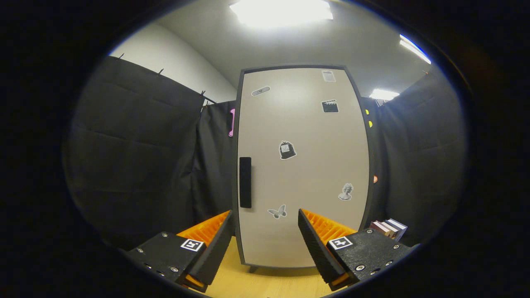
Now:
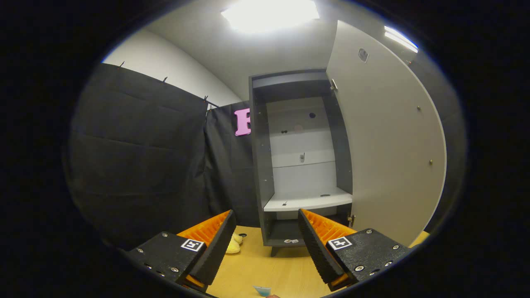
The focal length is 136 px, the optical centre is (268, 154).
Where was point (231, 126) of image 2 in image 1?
[225, 125]
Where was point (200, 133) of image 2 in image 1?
[195, 129]
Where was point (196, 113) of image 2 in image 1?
[189, 108]
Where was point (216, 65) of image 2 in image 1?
[220, 61]
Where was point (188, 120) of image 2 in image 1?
[184, 116]
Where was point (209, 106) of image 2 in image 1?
[206, 102]
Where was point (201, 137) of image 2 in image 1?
[196, 134]
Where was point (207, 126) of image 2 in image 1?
[200, 123]
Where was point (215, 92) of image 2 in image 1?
[214, 88]
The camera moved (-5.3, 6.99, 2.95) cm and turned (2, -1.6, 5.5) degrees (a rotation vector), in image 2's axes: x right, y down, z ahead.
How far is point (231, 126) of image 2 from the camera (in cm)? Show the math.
Same point in image 1: (225, 125)
Lens distortion: too large to triangulate
Depth by eye ≈ 119.1 cm
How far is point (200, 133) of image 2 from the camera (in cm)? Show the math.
Same point in image 1: (195, 129)
Lens distortion: too large to triangulate
Depth by eye ≈ 116.4 cm
